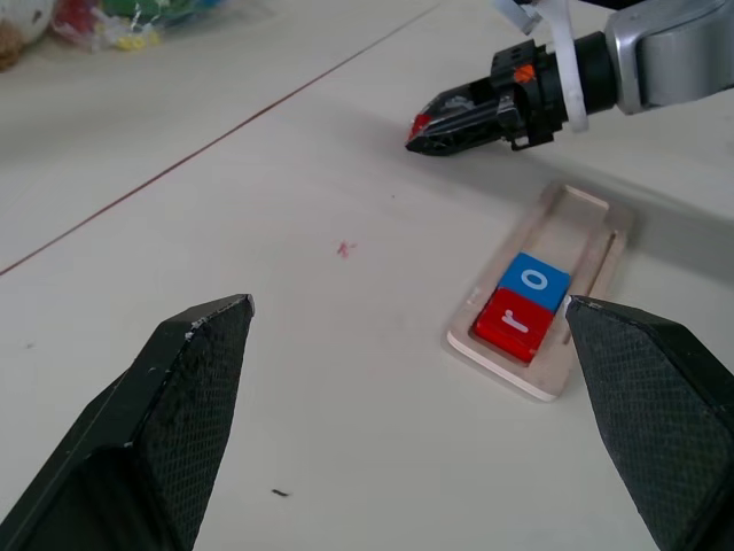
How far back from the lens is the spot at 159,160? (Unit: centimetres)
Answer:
~27.8 cm
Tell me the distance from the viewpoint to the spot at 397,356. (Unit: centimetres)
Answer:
~20.9 cm
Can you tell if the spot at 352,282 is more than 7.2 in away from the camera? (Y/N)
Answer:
Y
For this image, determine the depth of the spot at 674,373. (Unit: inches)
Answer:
~2.6 in
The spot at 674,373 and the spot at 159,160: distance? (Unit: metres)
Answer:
~0.287 m
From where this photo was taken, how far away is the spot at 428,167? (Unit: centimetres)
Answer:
~30.5 cm
